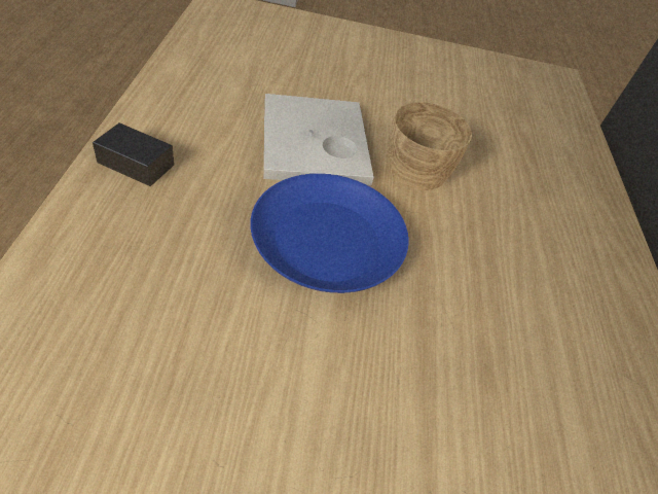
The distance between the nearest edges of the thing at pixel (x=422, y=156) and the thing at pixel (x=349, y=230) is 55 millimeters.
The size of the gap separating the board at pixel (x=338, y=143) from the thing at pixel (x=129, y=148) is 106 millimeters.
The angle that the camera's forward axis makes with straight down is 42°.
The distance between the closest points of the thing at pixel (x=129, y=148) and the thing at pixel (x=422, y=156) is 262 millimeters.
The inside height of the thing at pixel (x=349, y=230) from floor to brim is 21 millimeters.
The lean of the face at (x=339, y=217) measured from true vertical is 90°.
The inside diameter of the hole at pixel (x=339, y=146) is 46 millimeters.
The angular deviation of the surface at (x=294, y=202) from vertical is 64°.
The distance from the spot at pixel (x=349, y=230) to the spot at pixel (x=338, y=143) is 157 millimeters.
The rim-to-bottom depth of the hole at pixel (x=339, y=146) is 13 millimeters.
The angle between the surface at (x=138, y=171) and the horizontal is 90°.
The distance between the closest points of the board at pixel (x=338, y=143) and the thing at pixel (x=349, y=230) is 12 millimeters.
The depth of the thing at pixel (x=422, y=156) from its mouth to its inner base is 66 millimeters.
